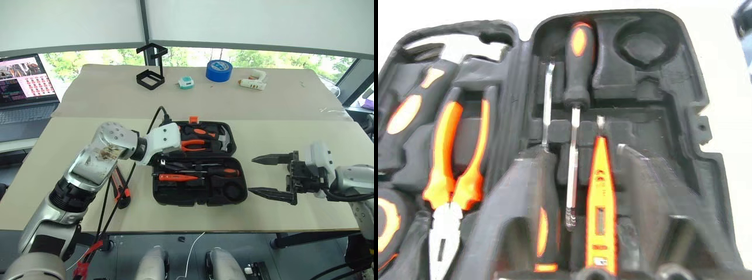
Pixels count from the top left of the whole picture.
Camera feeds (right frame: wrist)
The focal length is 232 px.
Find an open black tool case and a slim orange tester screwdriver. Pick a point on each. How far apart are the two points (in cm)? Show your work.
Open black tool case: pixel (682, 93), depth ≈ 17.4 cm
Slim orange tester screwdriver: pixel (601, 192), depth ≈ 15.4 cm
Gap in the image plane ≈ 9.6 cm
Depth gap = 17.4 − 15.4 = 2.0 cm
Distance = √(gap in the image plane² + depth gap²) = √(9.6² + 2.0²) = 9.8 cm
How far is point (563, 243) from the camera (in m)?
0.153
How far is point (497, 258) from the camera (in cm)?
8.1
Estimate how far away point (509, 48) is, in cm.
21.7
